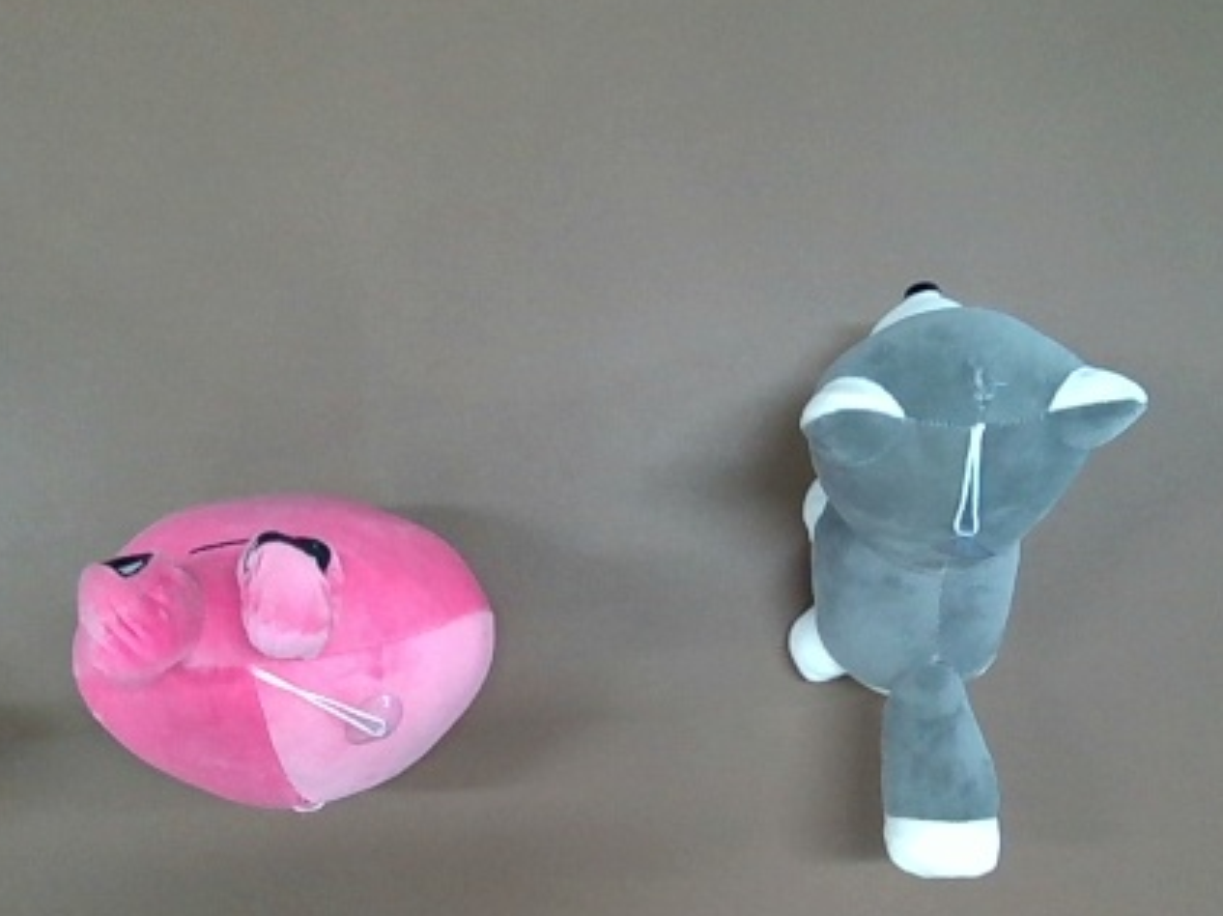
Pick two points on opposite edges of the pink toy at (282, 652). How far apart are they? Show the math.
True size ≈ 13.8 cm
Edge pixels: (271, 807), (294, 498)
Size in the image = √((294 - 271)² + (807 - 498)²) = 310 px
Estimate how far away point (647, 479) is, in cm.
60.4
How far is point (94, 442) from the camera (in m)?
0.595
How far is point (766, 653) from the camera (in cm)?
61.2
